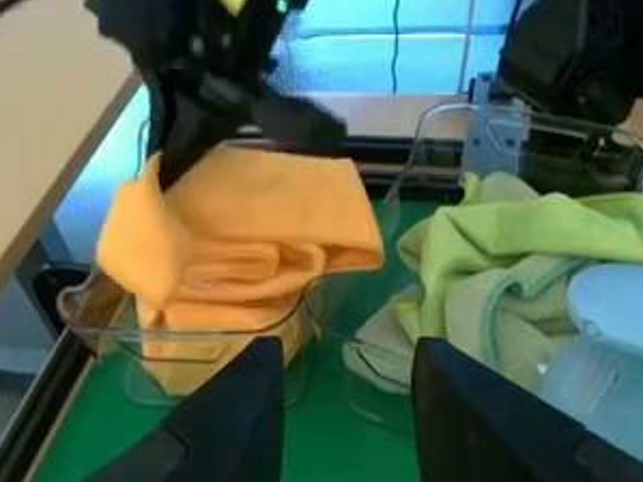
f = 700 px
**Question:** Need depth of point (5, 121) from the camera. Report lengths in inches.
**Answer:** 31.6 inches.

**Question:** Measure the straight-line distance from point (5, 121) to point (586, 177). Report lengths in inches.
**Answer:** 25.0 inches.

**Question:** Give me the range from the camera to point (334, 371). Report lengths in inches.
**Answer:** 20.5 inches.

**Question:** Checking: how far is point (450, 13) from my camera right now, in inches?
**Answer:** 105.2 inches.

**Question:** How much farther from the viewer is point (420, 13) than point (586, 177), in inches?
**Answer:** 83.5 inches.

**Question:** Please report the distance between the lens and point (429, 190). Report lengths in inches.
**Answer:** 25.5 inches.

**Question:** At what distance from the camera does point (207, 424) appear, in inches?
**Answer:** 3.0 inches.

